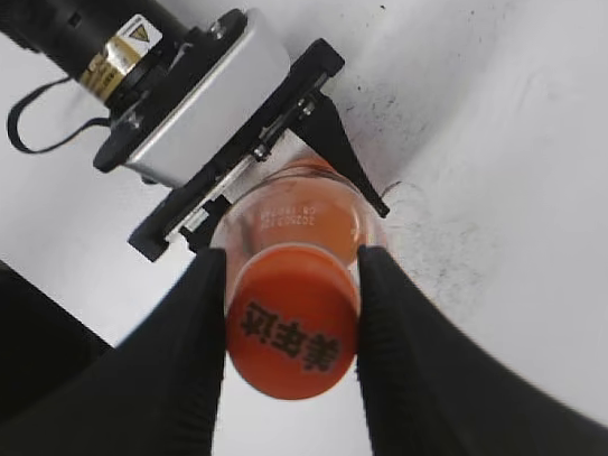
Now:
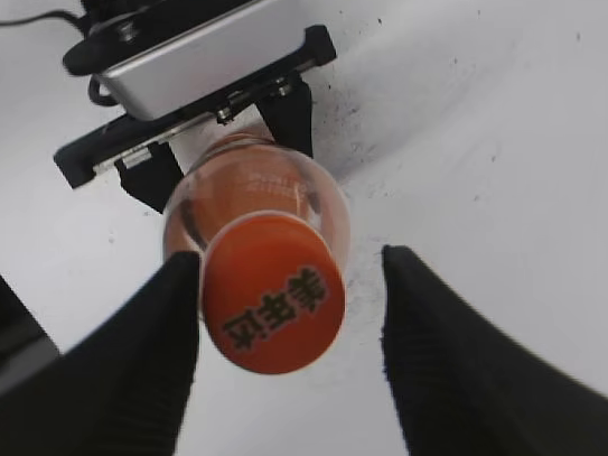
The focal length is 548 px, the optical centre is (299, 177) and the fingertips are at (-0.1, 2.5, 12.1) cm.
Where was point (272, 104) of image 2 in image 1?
[302, 127]
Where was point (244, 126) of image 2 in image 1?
[296, 152]
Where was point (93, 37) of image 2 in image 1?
[112, 134]
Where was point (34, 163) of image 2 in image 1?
[119, 254]
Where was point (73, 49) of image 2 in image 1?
[100, 151]
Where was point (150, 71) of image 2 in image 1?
[163, 146]
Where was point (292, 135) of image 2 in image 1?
[330, 149]
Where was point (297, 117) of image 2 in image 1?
[328, 130]
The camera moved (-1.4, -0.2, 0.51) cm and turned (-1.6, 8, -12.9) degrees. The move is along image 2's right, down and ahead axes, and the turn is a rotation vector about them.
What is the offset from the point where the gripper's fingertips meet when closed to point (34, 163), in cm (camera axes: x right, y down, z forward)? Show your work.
Match in image 1: (119, 254)
Lens distortion: too large to triangulate
Depth ≈ 33.3 cm
Right of the camera = (x - centre x) * depth / focal length = (34 - 299) * 33.3 / 548 = -16.1 cm
Down from the camera = (y - centre y) * depth / focal length = (163 - 177) * 33.3 / 548 = -0.9 cm
From the fingertips = (right, down, depth) - fingertips = (-16.1, -0.9, 33.3) - (-0.1, 2.5, 12.1) = (-16.0, -3.4, 21.2) cm
Between the fingers? no
